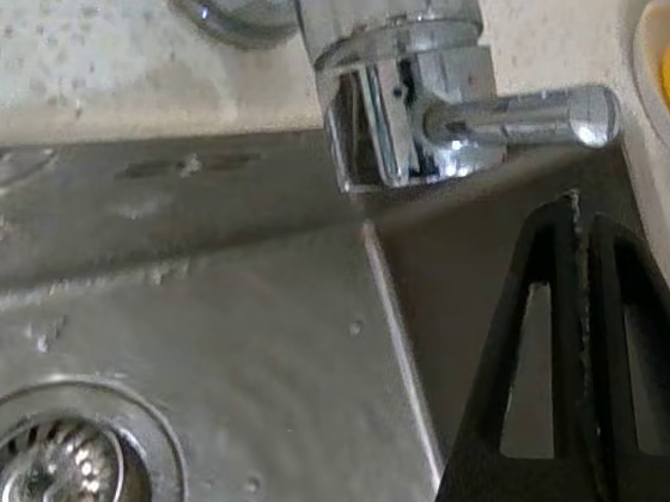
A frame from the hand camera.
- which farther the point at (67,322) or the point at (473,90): point at (67,322)
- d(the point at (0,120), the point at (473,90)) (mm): 117
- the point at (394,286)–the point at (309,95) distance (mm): 312
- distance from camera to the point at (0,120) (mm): 210
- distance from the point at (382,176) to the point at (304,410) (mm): 334
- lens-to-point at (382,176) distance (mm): 210
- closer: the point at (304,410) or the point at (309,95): point at (309,95)
